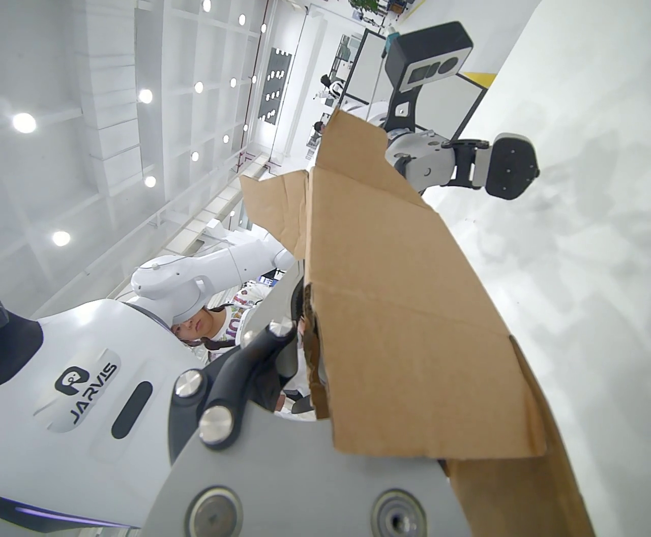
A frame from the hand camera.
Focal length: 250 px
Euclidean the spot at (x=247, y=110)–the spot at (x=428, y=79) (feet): 24
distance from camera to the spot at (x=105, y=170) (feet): 13
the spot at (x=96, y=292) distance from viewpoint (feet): 14
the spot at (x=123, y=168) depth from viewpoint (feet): 14
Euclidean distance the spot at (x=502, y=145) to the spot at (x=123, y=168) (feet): 18
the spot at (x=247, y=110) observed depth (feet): 21
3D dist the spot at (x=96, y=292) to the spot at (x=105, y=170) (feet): 7
